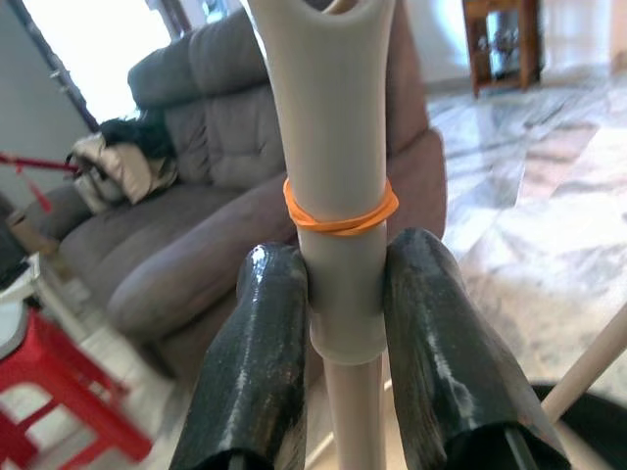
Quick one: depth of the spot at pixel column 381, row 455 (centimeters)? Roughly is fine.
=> About 14 cm.
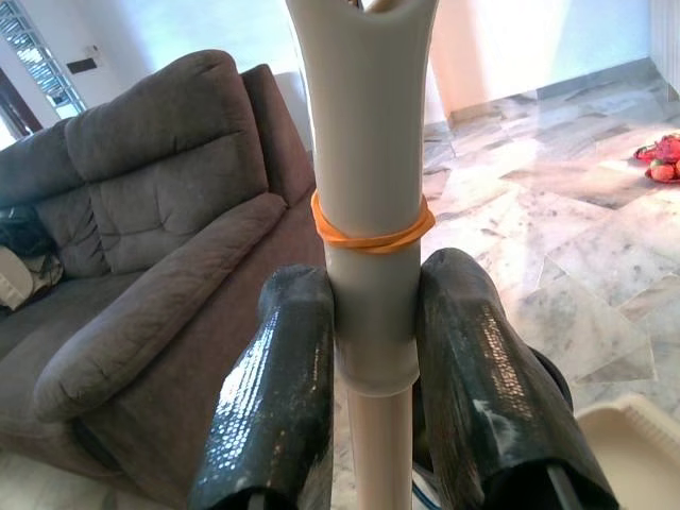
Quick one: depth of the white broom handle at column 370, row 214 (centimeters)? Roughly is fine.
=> About 8 cm.
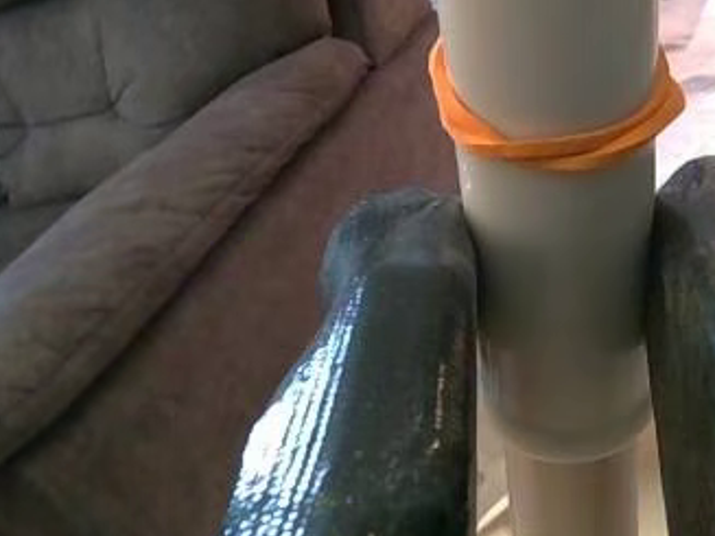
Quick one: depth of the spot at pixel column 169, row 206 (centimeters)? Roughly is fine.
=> About 92 cm.
